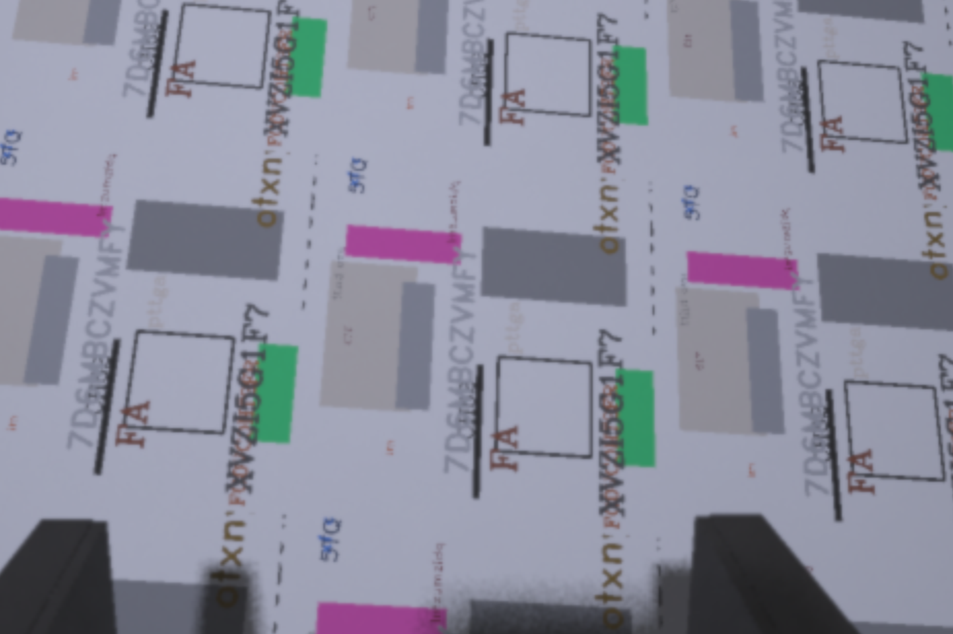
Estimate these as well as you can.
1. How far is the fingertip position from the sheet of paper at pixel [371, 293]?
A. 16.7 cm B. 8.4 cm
B
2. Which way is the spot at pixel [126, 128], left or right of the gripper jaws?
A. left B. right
A
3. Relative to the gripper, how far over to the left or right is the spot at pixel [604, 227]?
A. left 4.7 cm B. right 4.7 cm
B
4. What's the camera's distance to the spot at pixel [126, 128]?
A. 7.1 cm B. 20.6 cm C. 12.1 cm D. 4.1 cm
B
